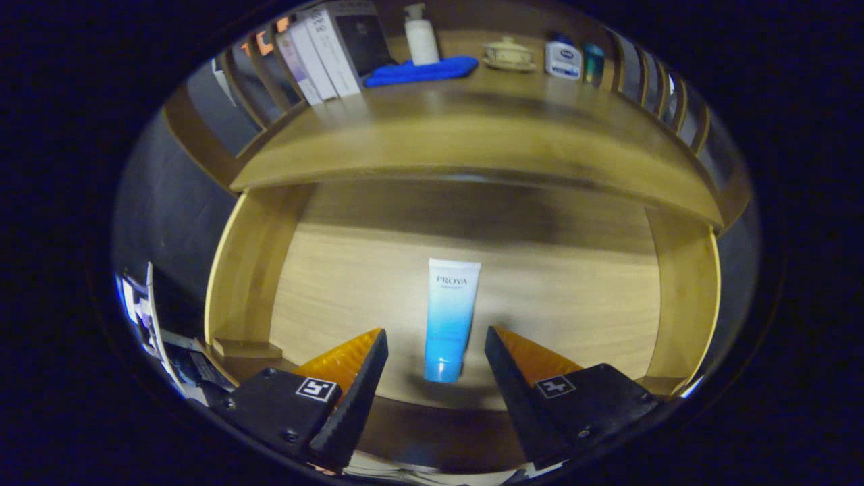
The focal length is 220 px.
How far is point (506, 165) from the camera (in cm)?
10.1
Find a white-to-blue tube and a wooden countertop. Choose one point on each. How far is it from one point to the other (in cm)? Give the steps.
White-to-blue tube: pixel (449, 317), depth: about 18.0 cm
Wooden countertop: pixel (472, 128), depth: about 11.9 cm
Gap in the image plane: about 15.8 cm
Depth gap = 18.0 - 11.9 = 6.1 cm
Straight-line distance = sqrt(gap in the image plane^2 + depth gap^2) = sqrt(15.8^2 + 6.1^2) = 16.9 cm
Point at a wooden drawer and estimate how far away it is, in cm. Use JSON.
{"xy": [256, 270], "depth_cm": 19.1}
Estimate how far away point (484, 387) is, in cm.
15.6
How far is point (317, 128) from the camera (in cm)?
16.0
